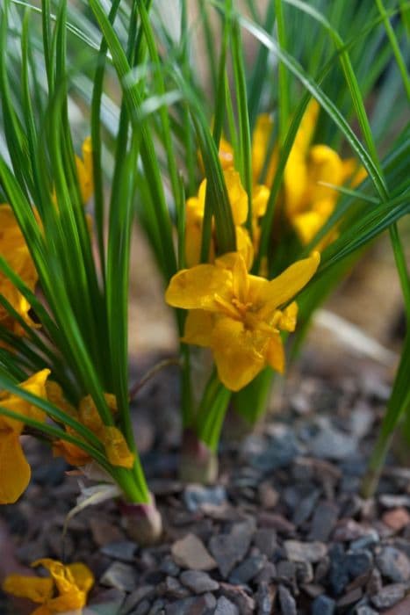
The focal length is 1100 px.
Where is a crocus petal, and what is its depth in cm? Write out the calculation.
Location: (235, 354)
Edge pixels: (226, 318), (243, 386)
Size in the image = √((243 - 226)² + (386 - 318)²) = 70 px
Real size ≈ 2.0 cm
Distance = focal length × real size / size in the image = 1100 × 2.0 / 70 = 31.4 cm
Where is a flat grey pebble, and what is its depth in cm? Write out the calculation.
Location: (231, 546)
Edge pixels: (218, 567), (248, 523)
Size in the image = √((248 - 218)² + (567 - 523)²) = 53 px
Real size ≈ 1.8 cm
Distance = focal length × real size / size in the image = 1100 × 1.8 / 53 = 37.4 cm
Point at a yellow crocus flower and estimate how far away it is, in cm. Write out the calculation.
Location: (239, 314)
Edge pixels: (167, 301), (295, 317)
Size in the image = √((295 - 167)² + (317 - 301)²) = 129 px
Real size ≈ 3.8 cm
Distance = focal length × real size / size in the image = 1100 × 3.8 / 129 = 32.4 cm
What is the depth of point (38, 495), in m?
0.42
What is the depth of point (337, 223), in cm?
37.1
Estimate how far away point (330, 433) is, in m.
0.45
